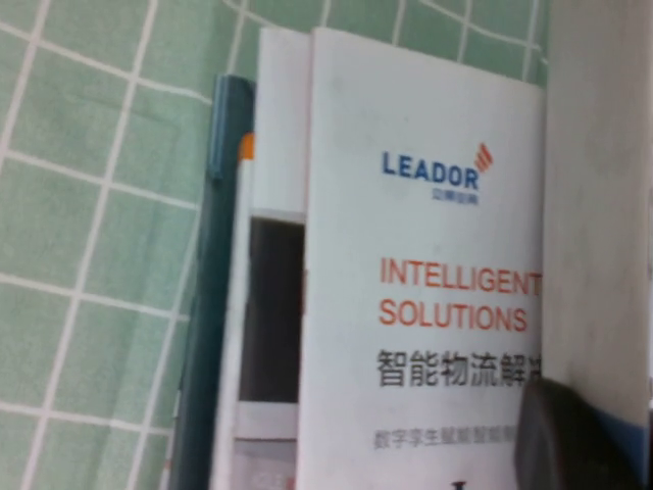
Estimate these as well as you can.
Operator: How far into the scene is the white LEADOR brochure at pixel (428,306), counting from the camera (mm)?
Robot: 183
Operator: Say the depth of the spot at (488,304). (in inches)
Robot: 7.4
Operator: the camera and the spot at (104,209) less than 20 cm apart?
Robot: No.
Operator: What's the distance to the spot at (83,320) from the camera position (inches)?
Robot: 10.4
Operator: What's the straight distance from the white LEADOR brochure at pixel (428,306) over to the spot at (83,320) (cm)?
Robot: 15.6
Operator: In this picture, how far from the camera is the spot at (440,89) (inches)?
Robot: 7.6
